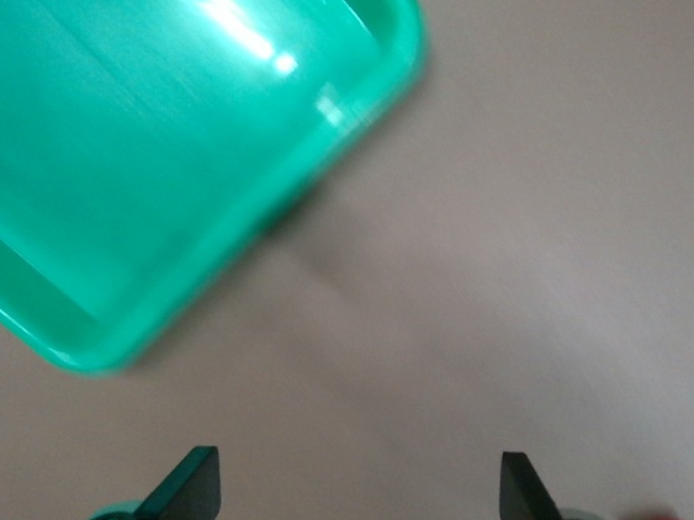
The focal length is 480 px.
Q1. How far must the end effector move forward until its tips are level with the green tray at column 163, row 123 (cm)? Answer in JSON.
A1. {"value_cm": 8.5}

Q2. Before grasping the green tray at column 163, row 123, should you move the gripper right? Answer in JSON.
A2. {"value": false}

